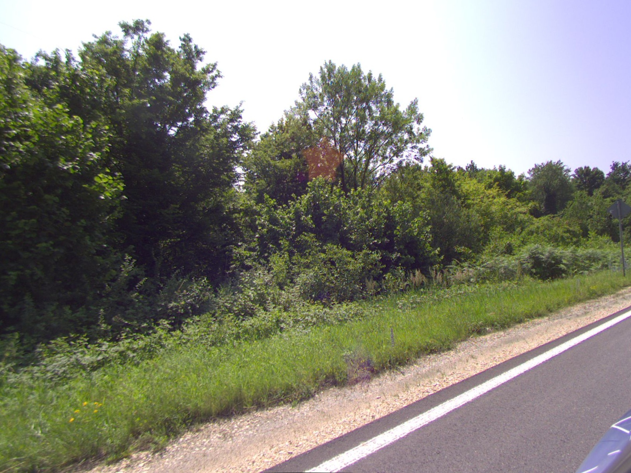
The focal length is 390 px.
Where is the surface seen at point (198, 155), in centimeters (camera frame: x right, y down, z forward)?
(-386, -257, 1289)

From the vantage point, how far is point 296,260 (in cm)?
1198

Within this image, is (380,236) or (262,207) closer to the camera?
(380,236)

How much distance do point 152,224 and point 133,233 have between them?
0.56m

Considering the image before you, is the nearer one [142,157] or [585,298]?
[585,298]

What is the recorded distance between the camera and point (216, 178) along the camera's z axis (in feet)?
42.0

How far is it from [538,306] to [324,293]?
16.0 feet

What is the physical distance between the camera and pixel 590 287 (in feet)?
35.2

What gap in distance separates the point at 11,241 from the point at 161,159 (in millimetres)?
6268

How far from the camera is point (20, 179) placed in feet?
23.2

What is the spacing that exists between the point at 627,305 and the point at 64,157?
11.8 m

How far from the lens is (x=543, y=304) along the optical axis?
8310 mm

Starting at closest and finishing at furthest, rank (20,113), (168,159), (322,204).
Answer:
(20,113), (168,159), (322,204)

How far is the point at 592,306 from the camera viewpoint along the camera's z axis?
894cm

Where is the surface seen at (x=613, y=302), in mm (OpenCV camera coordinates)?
(7055, 1510, 9405)

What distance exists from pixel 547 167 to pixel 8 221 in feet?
255

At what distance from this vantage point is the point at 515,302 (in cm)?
774

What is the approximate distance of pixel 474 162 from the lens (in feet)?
228

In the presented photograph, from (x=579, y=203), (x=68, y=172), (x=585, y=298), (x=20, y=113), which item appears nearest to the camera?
(x=20, y=113)

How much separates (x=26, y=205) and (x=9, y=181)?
0.75 meters

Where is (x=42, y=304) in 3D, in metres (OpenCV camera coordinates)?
(-4.61, 1.10, 6.56)

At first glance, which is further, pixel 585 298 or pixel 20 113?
pixel 585 298

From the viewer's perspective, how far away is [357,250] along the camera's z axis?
12.3m
